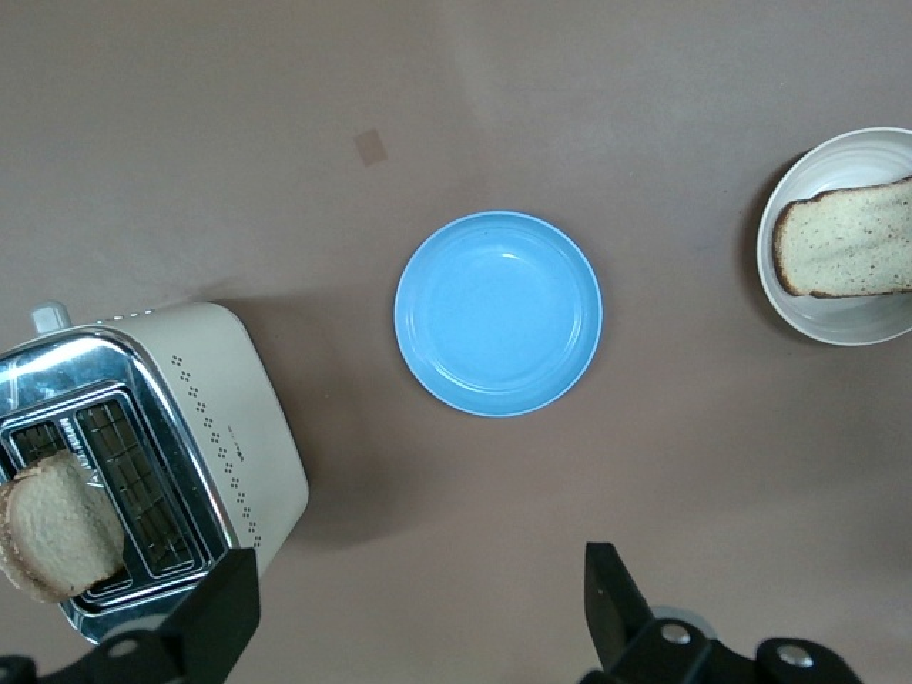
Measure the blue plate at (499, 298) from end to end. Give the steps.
Physical size ≈ 19.9 cm
Opposite edges: (395, 313), (602, 313)
Apparent size = 602 - 395 = 207 px
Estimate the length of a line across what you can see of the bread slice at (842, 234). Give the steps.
Physical size ≈ 9.9 cm
Opposite edges: (842, 190), (842, 297)
Apparent size = 297 - 190 = 107 px
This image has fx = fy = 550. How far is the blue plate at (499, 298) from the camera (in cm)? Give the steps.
Distance from the camera = focal length * physical size / apparent size = 550 * 19.9 / 207 = 52.9 cm
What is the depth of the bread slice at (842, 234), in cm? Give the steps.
Distance from the camera = focal length * physical size / apparent size = 550 * 9.9 / 107 = 50.9 cm
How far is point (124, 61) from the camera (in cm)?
51.8
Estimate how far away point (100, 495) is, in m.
0.407
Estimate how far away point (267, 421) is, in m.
0.516
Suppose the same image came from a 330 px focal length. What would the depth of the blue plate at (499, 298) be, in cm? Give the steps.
Distance from the camera = focal length * physical size / apparent size = 330 * 19.9 / 207 = 31.7 cm
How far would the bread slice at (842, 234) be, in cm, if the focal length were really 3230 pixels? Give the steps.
Distance from the camera = focal length * physical size / apparent size = 3230 * 9.9 / 107 = 298.9 cm
